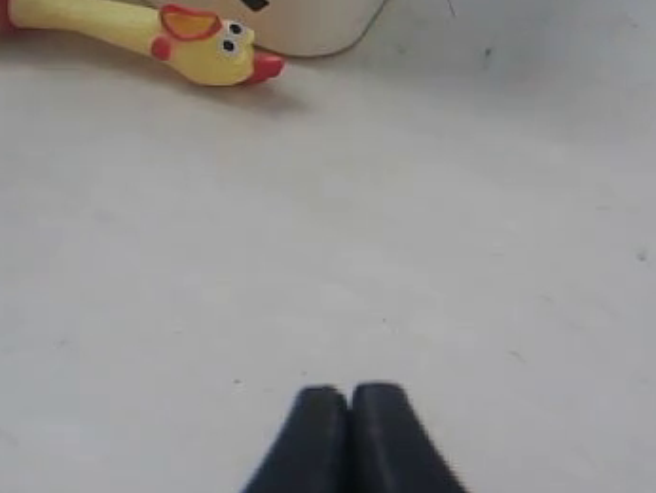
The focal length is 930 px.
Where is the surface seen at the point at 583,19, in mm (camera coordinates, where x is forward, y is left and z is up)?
(640, -177, 157)

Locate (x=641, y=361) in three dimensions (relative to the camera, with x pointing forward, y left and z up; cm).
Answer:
(44.4, -14.9, -5.4)

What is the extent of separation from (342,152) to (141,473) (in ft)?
0.716

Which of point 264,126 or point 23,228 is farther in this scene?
point 264,126

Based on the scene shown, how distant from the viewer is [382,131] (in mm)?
541

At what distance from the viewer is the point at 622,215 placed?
0.512 m

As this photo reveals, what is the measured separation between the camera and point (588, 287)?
47.3 cm

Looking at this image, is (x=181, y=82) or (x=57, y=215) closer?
(x=57, y=215)

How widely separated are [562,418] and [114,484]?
0.636 feet

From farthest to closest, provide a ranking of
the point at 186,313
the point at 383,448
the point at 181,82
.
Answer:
the point at 181,82
the point at 186,313
the point at 383,448

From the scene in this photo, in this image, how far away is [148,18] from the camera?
1.736ft

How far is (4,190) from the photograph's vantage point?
482 millimetres

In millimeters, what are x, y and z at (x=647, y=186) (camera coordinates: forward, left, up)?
(529, -182, 34)

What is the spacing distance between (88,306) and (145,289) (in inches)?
1.06

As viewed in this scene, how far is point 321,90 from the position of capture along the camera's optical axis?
1.842ft

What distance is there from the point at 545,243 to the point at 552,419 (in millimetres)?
108

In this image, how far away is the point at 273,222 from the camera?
0.483 m

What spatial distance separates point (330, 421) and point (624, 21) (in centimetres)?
60.2

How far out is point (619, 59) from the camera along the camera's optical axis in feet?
2.008

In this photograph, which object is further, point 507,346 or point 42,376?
point 507,346

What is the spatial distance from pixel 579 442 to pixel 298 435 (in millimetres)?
335

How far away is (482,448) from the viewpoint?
404 millimetres

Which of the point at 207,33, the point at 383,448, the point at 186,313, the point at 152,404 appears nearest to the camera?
the point at 383,448
